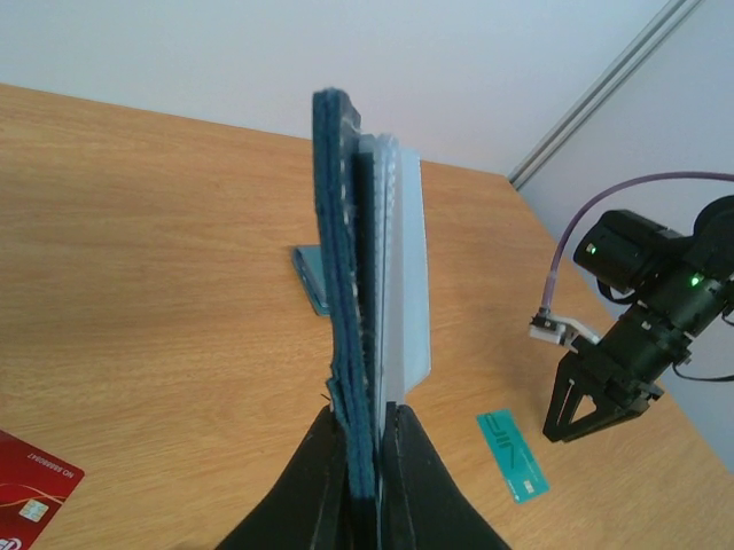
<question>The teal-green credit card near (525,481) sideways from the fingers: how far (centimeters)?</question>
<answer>The left-right offset of the teal-green credit card near (525,481) with respect to the end effector is 15.0 cm right.</answer>
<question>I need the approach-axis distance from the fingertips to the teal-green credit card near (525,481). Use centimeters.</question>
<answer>Along the gripper's pointing direction, the teal-green credit card near (525,481) lies ahead of the fingertips by 22.5 cm.</answer>
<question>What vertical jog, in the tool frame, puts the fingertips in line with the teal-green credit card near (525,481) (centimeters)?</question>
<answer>The TCP, moving up or down in gripper coordinates to center on the teal-green credit card near (525,481), needs to go 29.3 cm down.</answer>
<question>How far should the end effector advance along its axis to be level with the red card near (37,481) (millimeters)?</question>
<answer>Along the gripper's pointing direction, the red card near (37,481) lies ahead of the fingertips by 100 mm.</answer>
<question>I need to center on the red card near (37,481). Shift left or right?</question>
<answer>The lateral correction needed for the red card near (37,481) is to the left.</answer>
